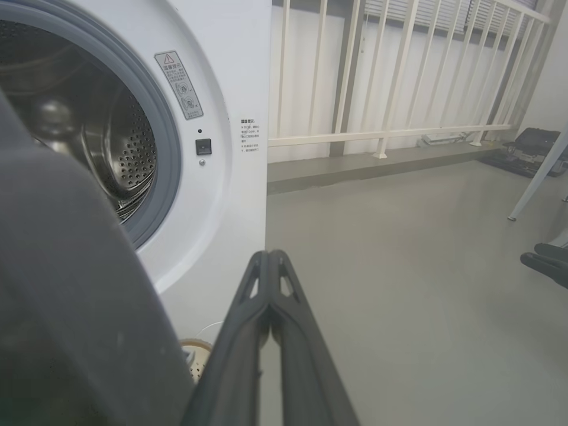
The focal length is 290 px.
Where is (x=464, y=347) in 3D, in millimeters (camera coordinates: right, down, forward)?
(408, 305, 670)

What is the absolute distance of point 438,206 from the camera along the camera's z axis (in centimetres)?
134.8

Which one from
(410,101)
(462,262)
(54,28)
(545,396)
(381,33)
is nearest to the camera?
(54,28)

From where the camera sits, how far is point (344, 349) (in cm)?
64.5

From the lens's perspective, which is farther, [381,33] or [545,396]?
[381,33]

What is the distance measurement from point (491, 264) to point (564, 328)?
0.268 m

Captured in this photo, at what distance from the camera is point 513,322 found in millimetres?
746

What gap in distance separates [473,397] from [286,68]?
1245mm

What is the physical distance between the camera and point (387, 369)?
609 mm

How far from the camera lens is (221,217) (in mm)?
430

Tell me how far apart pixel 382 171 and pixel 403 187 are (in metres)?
0.156

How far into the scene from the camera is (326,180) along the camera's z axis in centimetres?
153.2

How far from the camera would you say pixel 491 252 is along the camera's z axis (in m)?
1.028

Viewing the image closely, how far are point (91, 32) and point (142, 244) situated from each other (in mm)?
257

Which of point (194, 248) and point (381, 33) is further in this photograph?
point (381, 33)

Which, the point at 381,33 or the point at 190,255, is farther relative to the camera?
the point at 381,33

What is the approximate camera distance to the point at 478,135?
6.434 ft

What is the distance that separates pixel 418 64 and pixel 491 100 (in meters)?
0.754

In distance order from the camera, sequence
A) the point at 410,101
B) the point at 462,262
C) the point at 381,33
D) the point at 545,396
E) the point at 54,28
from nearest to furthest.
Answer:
the point at 54,28 → the point at 545,396 → the point at 462,262 → the point at 381,33 → the point at 410,101

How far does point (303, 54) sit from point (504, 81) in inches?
53.66

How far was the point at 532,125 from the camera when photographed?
6.359ft

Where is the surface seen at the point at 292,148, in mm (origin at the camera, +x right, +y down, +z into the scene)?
(44, -348, 1568)

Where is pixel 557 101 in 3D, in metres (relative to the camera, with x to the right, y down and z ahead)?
(1.703, -0.695, 1.770)
